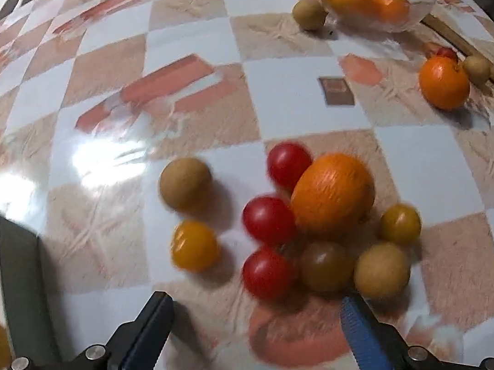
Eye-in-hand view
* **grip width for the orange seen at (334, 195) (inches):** 1.4
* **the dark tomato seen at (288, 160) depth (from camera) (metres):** 0.121
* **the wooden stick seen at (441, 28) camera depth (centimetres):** 18.3
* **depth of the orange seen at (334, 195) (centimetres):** 10.1
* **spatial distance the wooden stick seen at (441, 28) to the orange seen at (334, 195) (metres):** 0.250
